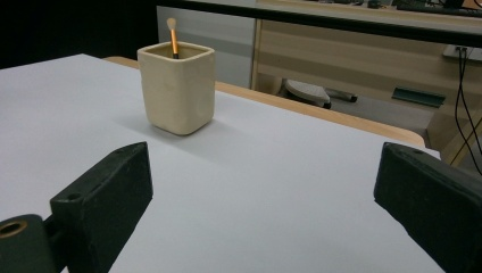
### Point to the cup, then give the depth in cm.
[177, 87], 29.5 centimeters

